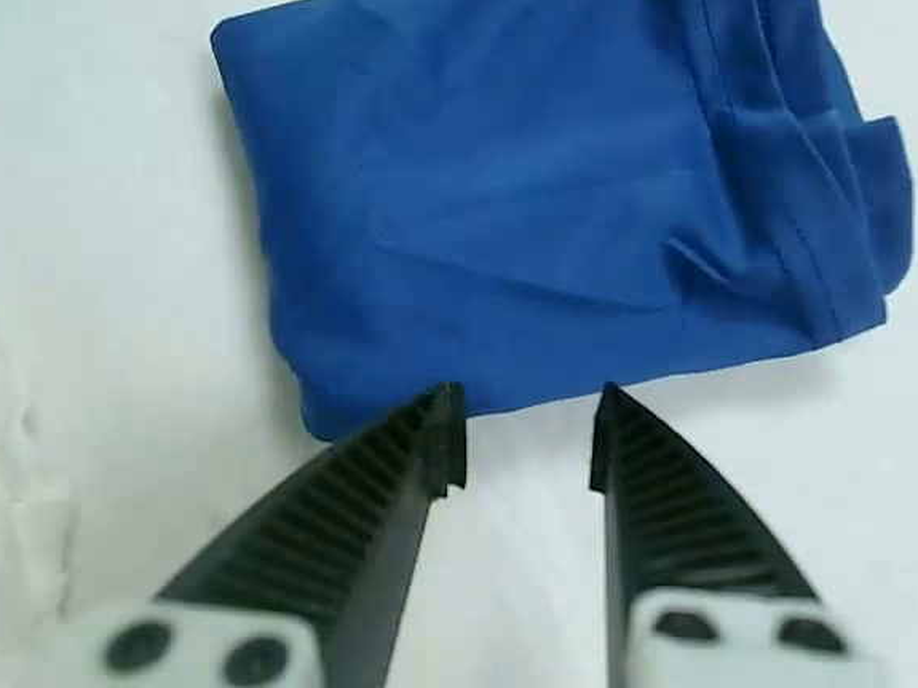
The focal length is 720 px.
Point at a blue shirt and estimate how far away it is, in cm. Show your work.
Location: (537, 163)
Endpoints: (260, 221), (853, 97)
Size in pixels = √((853 - 260)² + (221 - 97)²) = 606 px
Real size ≈ 15.6 cm
Distance = focal length × real size / size in pixels = 720 × 15.6 / 606 = 18.5 cm
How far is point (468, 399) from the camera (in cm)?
17.0
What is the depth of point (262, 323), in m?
0.201
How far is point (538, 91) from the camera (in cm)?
18.6
